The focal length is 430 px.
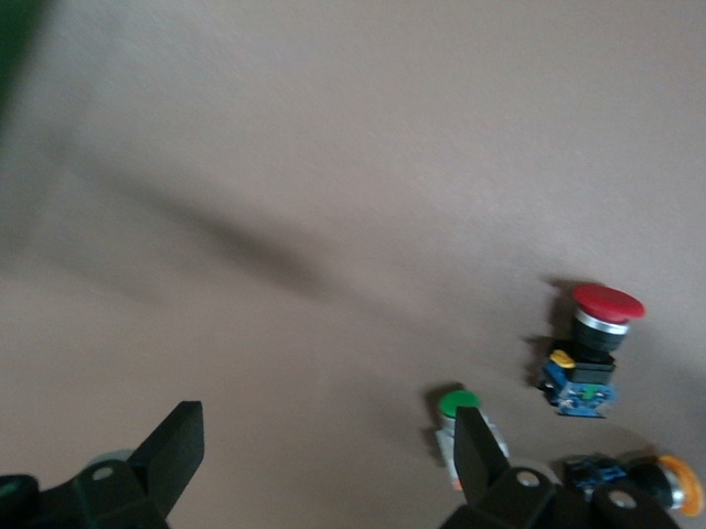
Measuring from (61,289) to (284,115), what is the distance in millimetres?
158

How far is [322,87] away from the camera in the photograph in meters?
0.218

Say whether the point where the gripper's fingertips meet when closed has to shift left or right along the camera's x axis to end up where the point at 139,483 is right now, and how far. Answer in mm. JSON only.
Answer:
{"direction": "left", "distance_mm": 44}

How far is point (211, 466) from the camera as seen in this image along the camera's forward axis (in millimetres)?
280

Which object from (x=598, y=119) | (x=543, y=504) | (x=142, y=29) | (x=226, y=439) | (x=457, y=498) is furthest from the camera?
(x=457, y=498)

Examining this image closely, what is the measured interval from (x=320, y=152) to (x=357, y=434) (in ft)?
0.597

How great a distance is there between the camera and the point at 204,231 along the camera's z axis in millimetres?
235

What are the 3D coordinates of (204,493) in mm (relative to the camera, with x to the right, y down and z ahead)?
(-102, 151, 286)

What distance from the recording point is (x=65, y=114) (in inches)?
8.34

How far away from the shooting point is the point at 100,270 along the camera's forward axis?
23.6 centimetres

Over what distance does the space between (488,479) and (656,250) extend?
221 millimetres

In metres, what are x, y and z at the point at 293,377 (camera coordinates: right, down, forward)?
(-0.039, 0.067, 0.266)

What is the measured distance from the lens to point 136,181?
224 mm

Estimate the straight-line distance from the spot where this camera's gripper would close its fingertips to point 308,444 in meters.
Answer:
0.131

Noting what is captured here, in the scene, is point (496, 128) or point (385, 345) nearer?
point (496, 128)

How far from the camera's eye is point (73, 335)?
0.807ft

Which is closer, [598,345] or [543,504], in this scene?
[543,504]

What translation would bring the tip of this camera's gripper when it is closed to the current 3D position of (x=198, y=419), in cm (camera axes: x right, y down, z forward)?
(-4.4, -1.1, -1.9)

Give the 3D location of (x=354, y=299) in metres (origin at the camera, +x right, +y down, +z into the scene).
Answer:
(-0.001, 0.018, 0.254)

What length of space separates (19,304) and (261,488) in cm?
18.7

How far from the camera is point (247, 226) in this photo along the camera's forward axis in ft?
0.774

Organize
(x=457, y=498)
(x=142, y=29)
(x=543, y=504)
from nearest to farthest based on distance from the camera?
(x=543, y=504), (x=142, y=29), (x=457, y=498)

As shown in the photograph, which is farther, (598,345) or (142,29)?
(598,345)

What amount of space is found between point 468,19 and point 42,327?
287 millimetres

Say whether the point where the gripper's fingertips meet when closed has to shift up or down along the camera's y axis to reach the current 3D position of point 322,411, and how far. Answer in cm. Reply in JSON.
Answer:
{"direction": "down", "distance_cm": 3.0}

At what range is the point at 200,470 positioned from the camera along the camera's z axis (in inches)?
11.03

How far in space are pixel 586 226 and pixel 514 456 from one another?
0.168 metres
